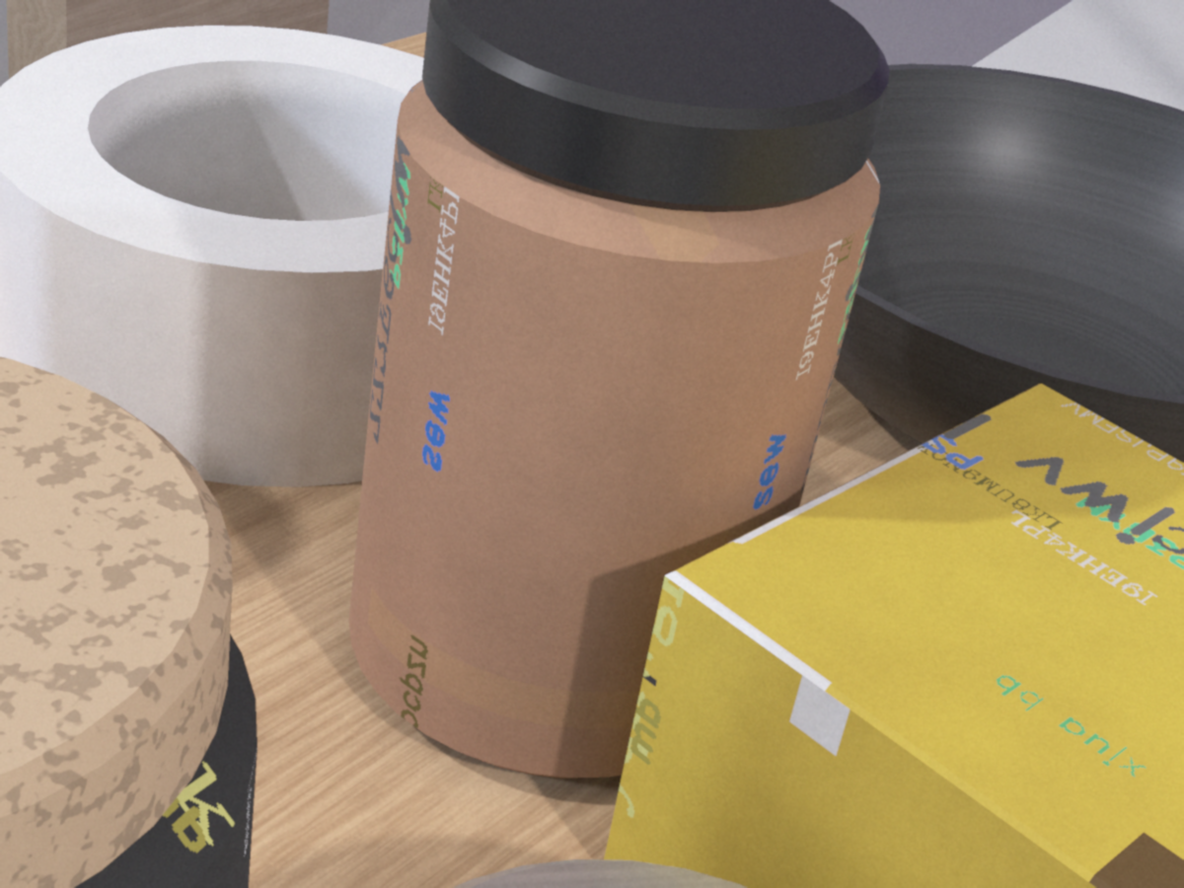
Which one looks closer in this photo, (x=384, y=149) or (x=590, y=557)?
(x=590, y=557)

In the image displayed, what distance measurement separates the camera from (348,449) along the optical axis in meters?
0.357

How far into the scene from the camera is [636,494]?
0.264 metres

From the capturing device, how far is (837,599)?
0.254 m

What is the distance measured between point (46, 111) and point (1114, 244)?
0.262 meters

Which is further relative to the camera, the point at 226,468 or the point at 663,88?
the point at 226,468

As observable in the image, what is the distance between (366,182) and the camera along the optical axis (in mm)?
421

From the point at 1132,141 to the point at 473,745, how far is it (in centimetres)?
26.5

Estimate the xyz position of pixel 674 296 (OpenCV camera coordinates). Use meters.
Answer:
(0.011, -0.020, 0.246)

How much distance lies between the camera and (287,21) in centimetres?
219.1

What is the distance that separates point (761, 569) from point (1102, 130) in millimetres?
255

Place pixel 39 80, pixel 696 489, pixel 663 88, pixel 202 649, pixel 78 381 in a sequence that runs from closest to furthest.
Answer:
pixel 202 649 → pixel 663 88 → pixel 696 489 → pixel 78 381 → pixel 39 80

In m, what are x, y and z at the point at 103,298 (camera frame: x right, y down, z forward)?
(-0.091, -0.027, 0.339)

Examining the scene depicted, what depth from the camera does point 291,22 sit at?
219.8 centimetres

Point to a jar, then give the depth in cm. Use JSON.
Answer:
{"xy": [597, 342], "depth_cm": 25.0}

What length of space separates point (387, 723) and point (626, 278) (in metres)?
0.101

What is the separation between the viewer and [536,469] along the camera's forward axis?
0.861 feet

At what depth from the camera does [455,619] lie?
0.927 ft
